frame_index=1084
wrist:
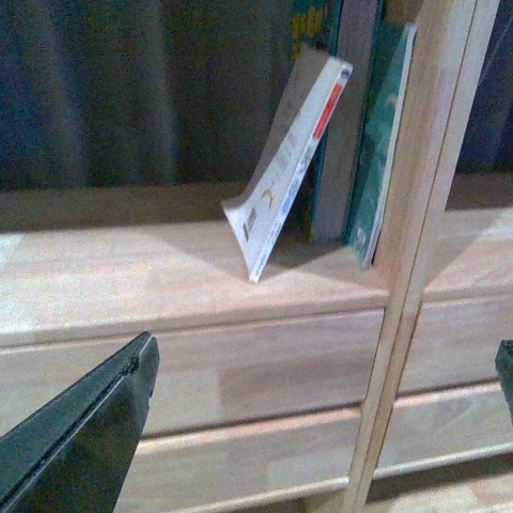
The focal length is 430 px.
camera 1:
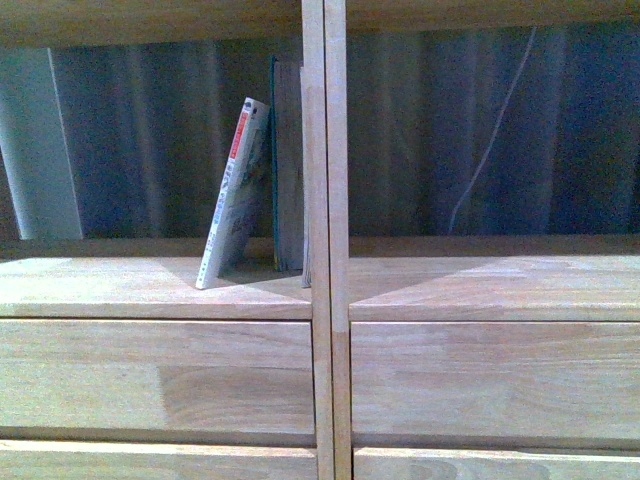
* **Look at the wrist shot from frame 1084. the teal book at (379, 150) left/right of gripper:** Right.
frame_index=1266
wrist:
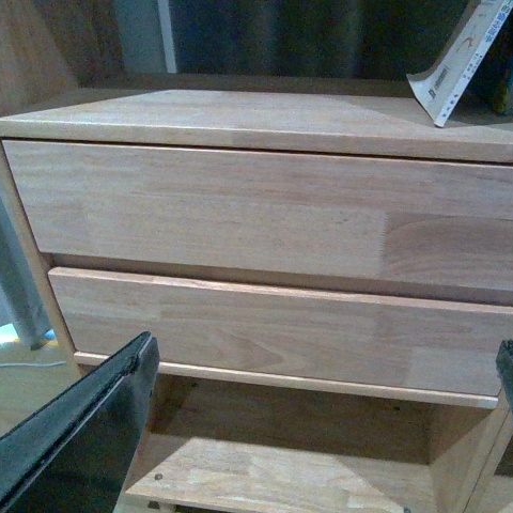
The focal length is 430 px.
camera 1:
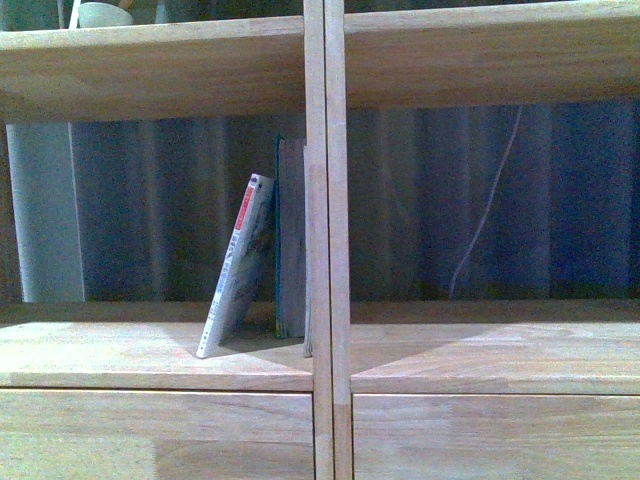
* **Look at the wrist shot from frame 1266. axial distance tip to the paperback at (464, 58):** 0.35 m.
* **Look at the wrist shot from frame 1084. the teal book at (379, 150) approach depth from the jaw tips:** 0.31 m.
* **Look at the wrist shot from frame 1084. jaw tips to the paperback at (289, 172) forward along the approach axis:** 0.29 m.
